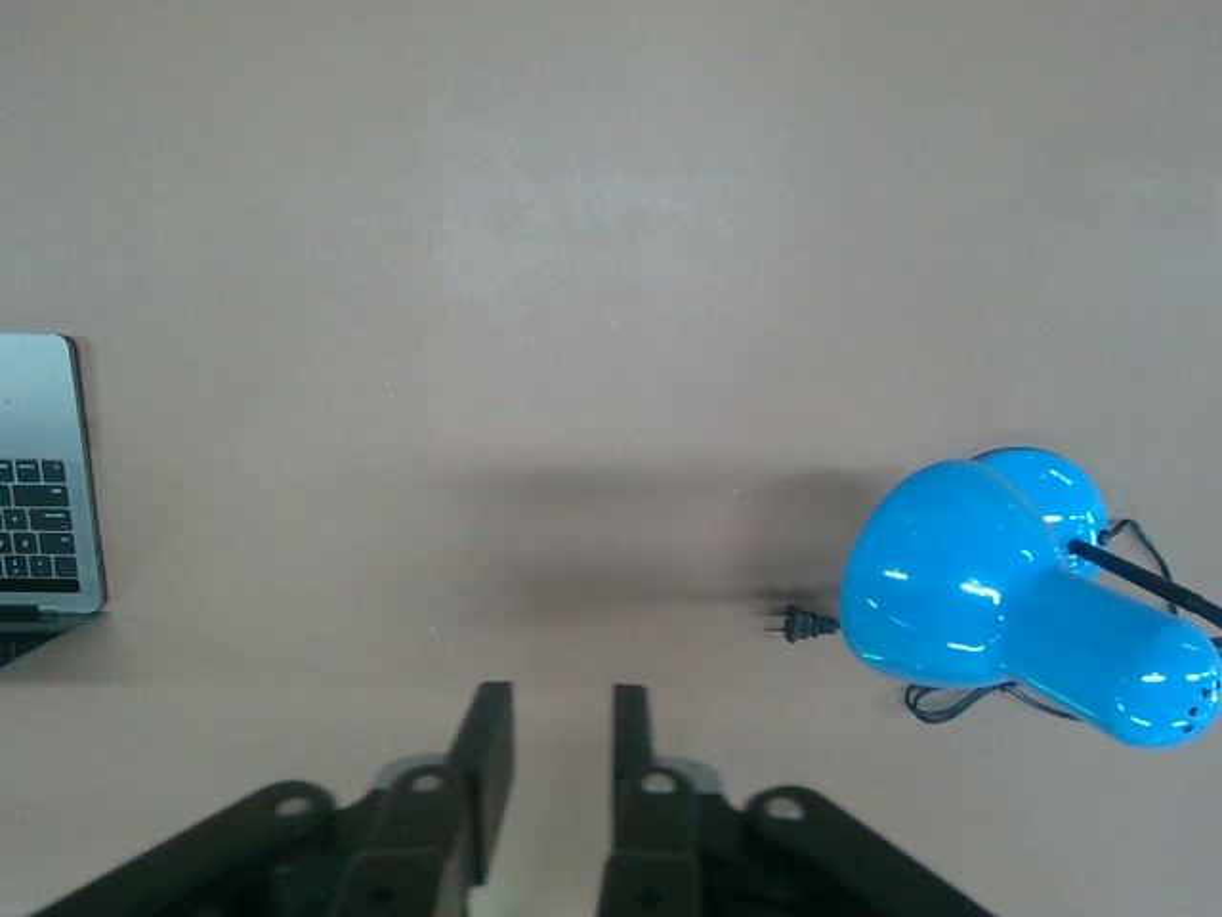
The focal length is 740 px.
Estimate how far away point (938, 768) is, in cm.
59.7
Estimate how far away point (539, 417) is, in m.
0.543
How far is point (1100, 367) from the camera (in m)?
0.537
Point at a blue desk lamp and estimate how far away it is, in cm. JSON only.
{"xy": [969, 591], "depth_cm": 32.0}
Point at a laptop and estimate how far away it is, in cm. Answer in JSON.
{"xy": [52, 583], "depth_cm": 55.6}
